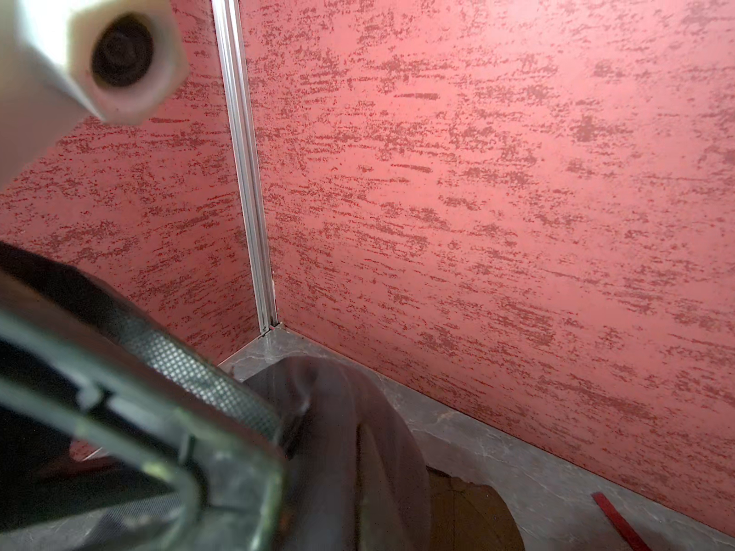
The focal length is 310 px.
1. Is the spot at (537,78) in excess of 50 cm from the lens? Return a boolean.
False
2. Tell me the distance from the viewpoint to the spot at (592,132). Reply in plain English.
I'd say 33.9 cm.
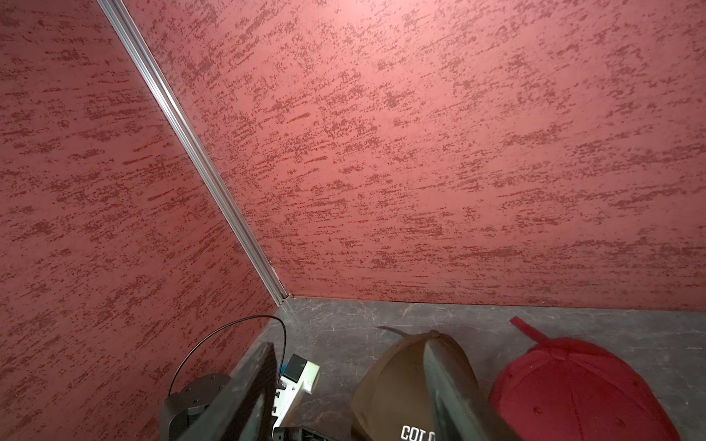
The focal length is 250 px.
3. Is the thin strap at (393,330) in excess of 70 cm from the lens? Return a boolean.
False
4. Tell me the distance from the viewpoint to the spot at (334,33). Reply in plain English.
I'd say 40.5 cm.
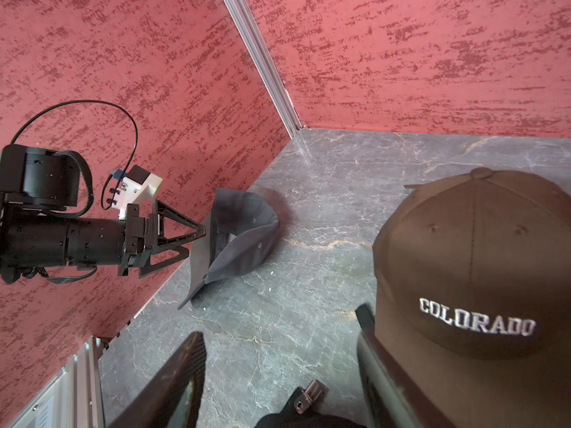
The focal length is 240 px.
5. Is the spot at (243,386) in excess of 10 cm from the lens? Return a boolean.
True
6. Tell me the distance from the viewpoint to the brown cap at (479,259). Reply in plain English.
I'd say 19.1 cm.
